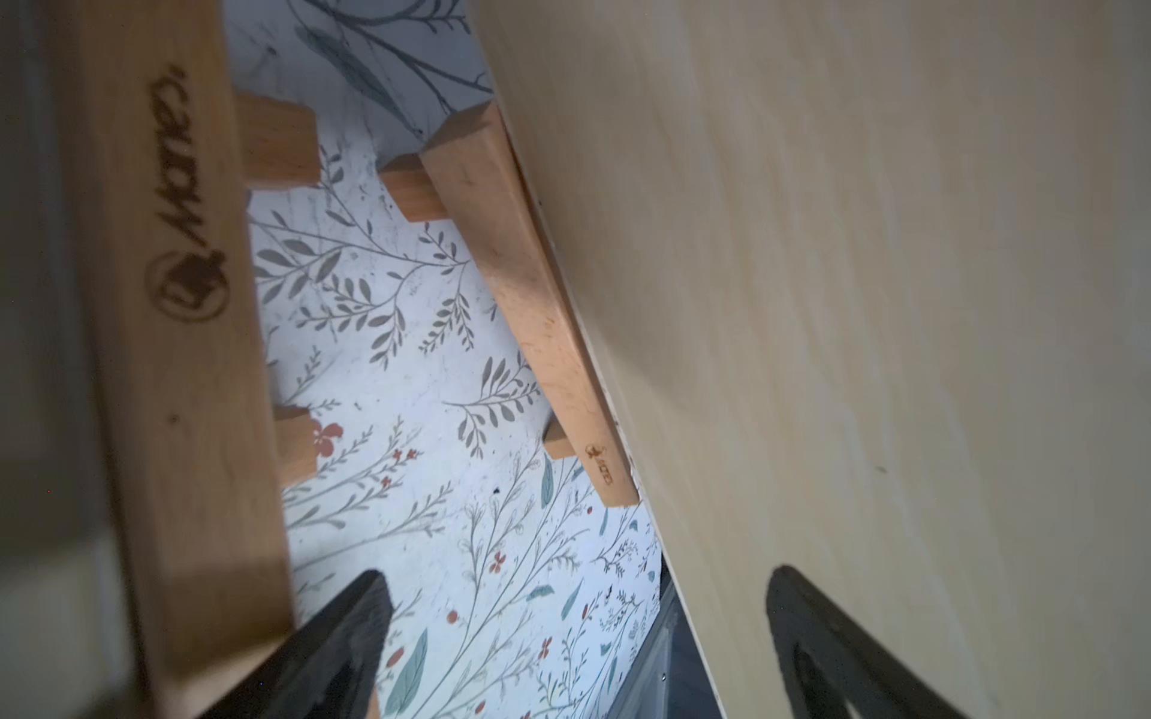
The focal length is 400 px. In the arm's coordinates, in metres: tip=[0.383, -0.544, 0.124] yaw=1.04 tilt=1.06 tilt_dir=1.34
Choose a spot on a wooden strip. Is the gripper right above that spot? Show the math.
Wooden strip: at (469, 160)
Where the gripper would land: (341, 482)
Offset right in the image ≈ 0.013 m
Offset up in the image ≈ 0.095 m
Image right, in the arm's axes = (cos(yaw), sin(yaw)) = (cos(1.04), sin(1.04)) = (0.506, 0.862)
Image up, in the arm's axes = (-sin(yaw), cos(yaw)) = (-0.862, 0.506)
Move = offset right · image right + offset up · image up = 0.013 · (0.506, 0.862) + 0.095 · (-0.862, 0.506) = (-0.075, 0.059) m
Target = tip + move = (0.383, -0.544) + (-0.075, 0.059) = (0.308, -0.485) m
Length of the move = √((-0.075)² + 0.059²) = 0.095 m
Lined up (within 0.02 m)? 0.095 ≥ 0.02, so no
